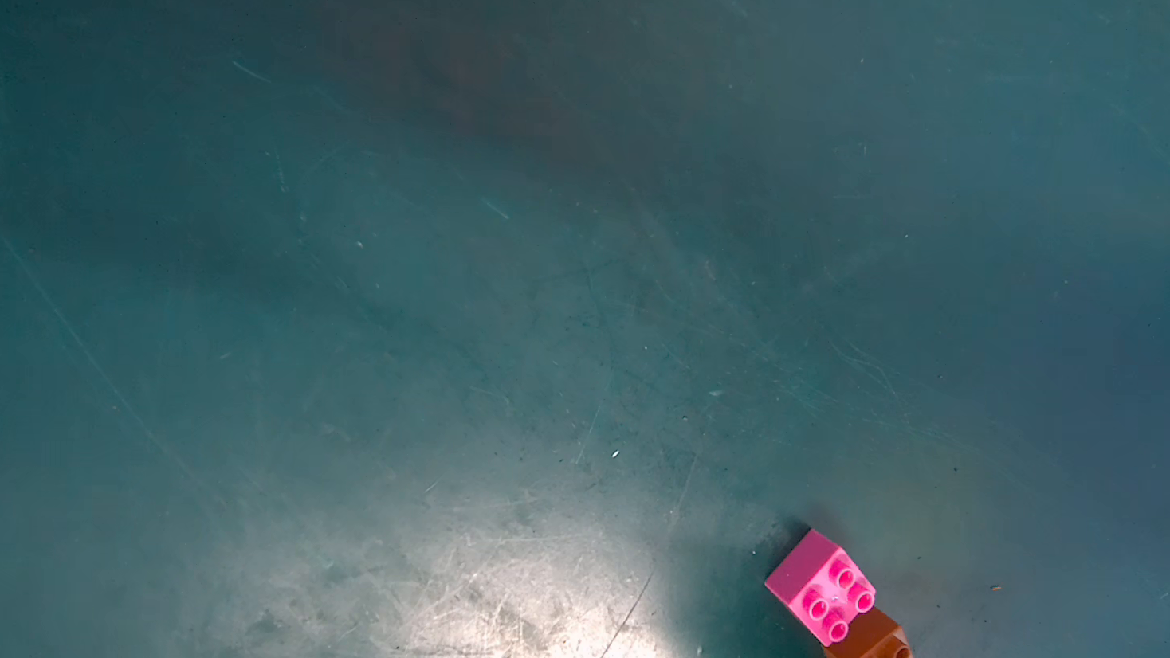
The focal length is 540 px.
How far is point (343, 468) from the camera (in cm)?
17.4
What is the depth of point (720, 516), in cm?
21.9
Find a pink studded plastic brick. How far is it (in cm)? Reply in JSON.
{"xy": [816, 581], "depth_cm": 21.7}
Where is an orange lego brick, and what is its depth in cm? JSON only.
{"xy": [869, 657], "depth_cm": 23.4}
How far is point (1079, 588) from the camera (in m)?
0.299
